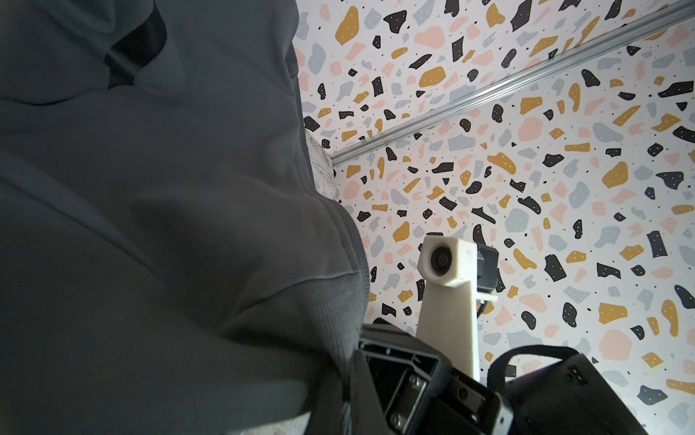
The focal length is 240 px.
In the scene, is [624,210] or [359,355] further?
[624,210]

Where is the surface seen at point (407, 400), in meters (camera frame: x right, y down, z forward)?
(0.036, 0.088, 0.135)

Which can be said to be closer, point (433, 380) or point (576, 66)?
point (433, 380)

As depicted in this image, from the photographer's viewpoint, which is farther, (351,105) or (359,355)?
(351,105)

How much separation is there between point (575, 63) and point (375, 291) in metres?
0.75

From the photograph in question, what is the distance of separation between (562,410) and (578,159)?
2.232ft

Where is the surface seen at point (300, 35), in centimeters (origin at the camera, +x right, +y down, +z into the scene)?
(-7.8, -33.4, 44.8)

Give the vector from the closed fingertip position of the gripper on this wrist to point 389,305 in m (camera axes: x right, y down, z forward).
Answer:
(0.133, 0.149, 0.592)

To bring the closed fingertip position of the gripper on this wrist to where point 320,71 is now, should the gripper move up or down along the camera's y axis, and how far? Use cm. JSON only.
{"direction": "up", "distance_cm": 36.8}

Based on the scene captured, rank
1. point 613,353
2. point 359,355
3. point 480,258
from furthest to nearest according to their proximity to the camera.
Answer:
point 613,353
point 480,258
point 359,355

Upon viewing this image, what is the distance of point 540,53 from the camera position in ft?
1.92

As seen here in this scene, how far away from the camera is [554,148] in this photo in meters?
0.62

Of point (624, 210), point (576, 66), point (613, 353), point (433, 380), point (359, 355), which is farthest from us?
point (576, 66)

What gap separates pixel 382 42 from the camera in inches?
19.32

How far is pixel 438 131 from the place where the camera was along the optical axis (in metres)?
0.71

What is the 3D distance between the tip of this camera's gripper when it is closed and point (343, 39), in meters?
0.54

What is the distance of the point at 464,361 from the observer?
15.1 centimetres

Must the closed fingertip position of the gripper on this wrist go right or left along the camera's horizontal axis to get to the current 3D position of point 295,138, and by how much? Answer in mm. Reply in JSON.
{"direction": "left", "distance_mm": 46}

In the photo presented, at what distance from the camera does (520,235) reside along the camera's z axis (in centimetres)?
61.6

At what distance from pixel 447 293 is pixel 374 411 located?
122 millimetres

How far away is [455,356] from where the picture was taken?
0.16 meters

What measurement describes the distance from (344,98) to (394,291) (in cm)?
49.4

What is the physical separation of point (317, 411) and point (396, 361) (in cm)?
8.1

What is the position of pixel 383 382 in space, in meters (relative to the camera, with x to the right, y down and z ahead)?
(0.024, 0.084, 0.144)

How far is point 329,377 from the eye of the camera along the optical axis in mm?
78

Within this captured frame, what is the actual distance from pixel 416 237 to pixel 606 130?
0.50 m

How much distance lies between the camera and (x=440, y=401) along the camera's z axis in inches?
5.42
